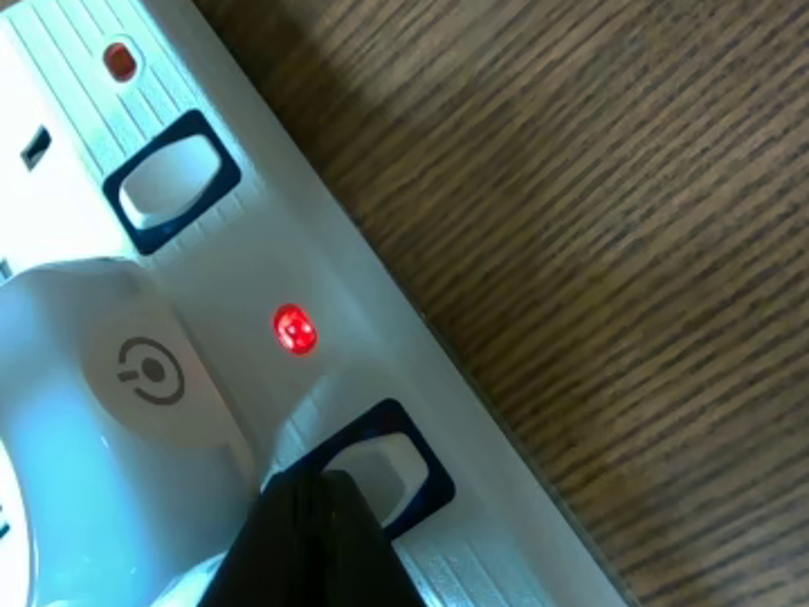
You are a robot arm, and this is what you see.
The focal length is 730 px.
- the switch near (167, 183) end-to-end length: 1.8 centimeters.
- distance from camera to the switch near (167, 183): 11.4 centimeters.
